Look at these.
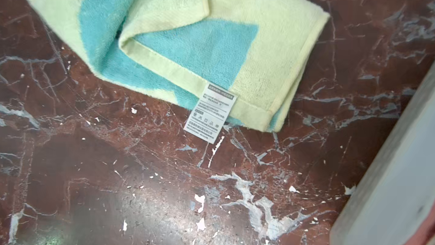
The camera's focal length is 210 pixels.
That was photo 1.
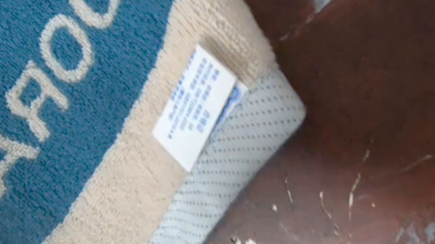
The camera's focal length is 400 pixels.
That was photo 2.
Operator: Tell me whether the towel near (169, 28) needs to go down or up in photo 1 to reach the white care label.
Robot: down
